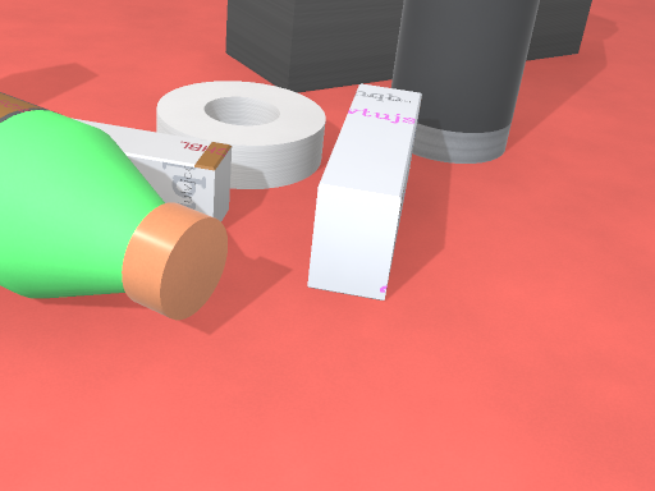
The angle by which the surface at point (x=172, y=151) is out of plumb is 90°.
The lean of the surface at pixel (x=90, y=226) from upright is 33°.
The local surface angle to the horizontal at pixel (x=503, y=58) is 90°.
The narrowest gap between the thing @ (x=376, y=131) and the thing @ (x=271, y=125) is 0.5 inches.
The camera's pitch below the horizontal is 31°.
